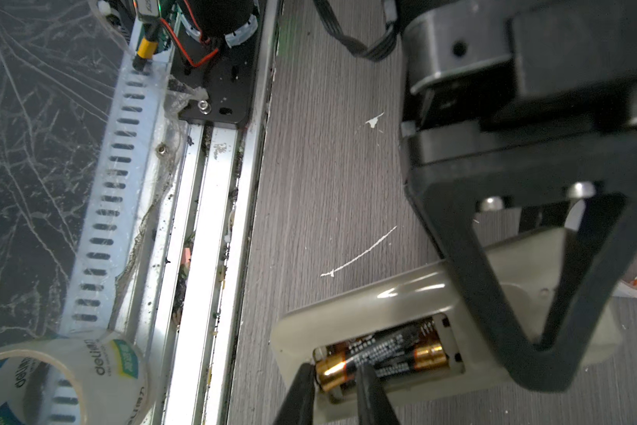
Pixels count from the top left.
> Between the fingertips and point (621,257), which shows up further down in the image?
In the image, the fingertips appear further down.
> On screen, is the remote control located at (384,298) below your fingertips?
No.
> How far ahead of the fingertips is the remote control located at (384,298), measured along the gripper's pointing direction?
The remote control located at (384,298) lies ahead of the gripper tips, along the gripper axis, by 0.7 inches.
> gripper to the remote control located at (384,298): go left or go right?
For alignment with the remote control located at (384,298), the direction of travel is right.
